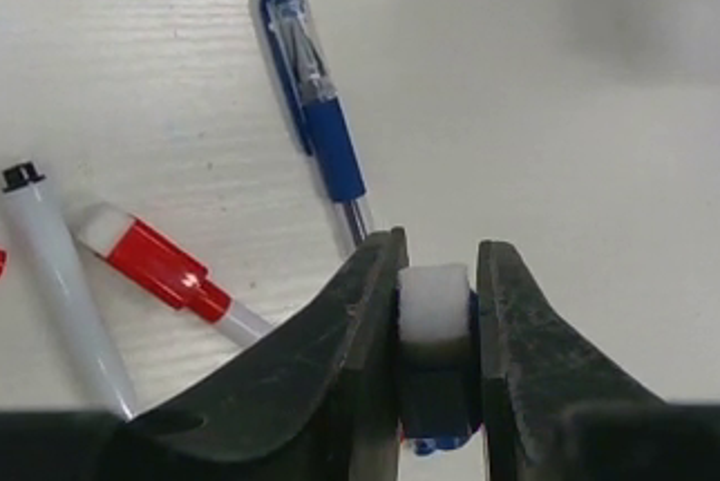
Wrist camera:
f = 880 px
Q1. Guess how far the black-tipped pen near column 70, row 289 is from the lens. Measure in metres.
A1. 0.206

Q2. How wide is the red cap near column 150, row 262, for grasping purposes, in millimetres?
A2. 13

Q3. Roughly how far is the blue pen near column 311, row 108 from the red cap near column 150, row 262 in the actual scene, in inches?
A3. 2.3

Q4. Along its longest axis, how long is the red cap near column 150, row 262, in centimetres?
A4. 3.3

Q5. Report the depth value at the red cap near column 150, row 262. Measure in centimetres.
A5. 21.3

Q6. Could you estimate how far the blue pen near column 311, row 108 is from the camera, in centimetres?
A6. 24.1

